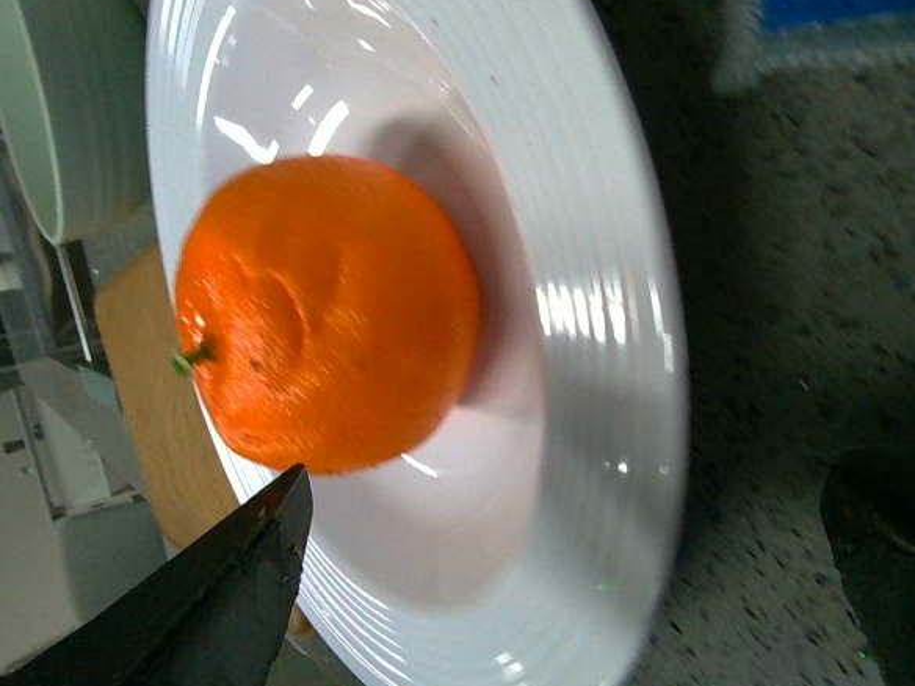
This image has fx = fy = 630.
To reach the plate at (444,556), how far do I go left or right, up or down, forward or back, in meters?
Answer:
left 0.023 m, down 0.061 m, forward 0.037 m
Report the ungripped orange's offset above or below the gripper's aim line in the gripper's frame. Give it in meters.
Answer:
up 0.018 m
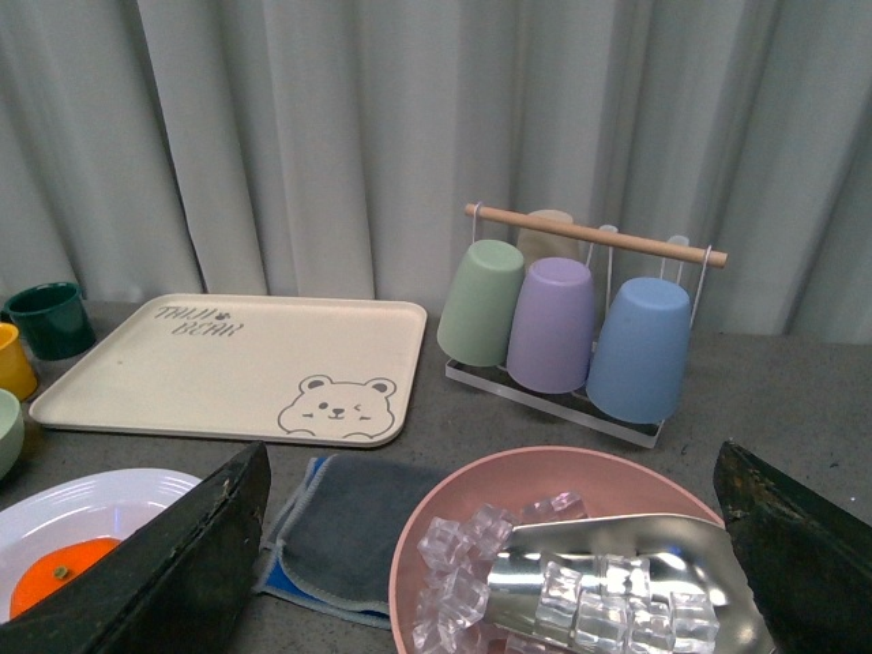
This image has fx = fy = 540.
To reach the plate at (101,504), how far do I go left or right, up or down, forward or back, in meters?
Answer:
left 0.272 m, down 0.258 m, forward 0.221 m
